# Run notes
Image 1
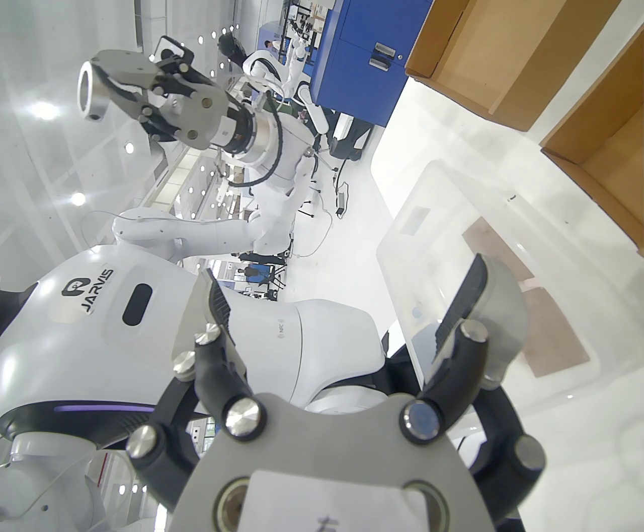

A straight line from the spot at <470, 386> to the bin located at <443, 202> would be 0.387m long.
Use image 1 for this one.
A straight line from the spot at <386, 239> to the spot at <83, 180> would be 5.095m long.
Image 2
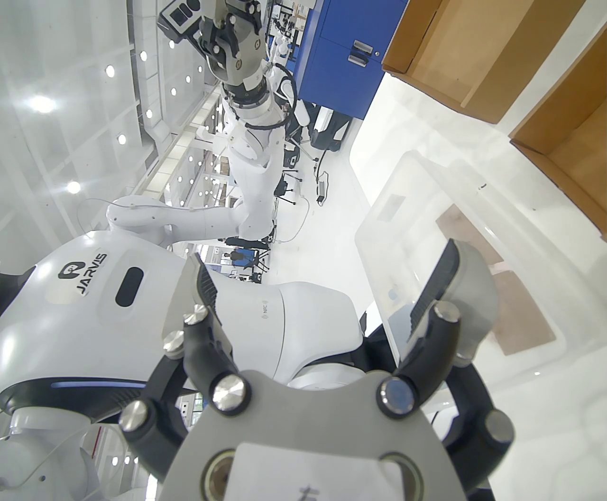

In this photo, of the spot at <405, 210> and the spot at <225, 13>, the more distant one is the spot at <405, 210>.
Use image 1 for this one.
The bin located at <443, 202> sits 0.398m from the camera.
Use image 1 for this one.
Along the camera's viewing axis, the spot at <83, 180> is 3.425m out.
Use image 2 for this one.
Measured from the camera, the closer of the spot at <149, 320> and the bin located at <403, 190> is the spot at <149, 320>.
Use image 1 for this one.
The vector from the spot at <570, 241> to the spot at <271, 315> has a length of 0.463m.
